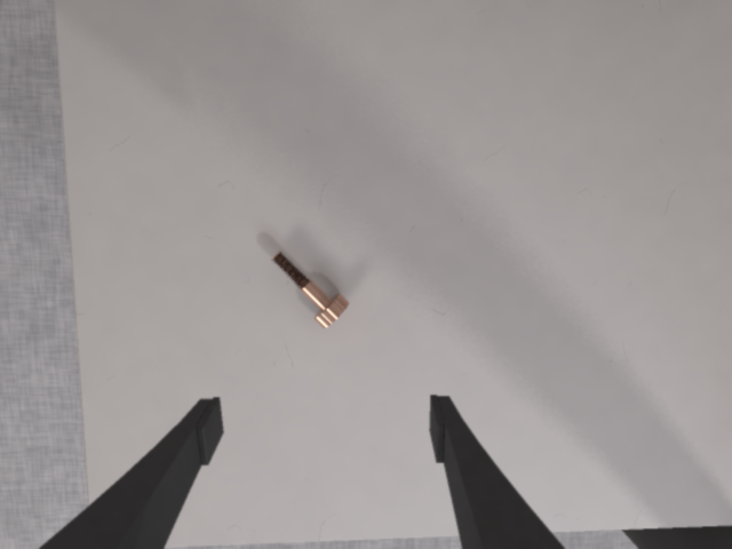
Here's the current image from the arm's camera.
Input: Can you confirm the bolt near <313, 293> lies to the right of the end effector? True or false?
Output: False
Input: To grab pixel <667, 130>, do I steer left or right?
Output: Pretty sure it's right.
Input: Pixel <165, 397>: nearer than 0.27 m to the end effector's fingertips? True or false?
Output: True
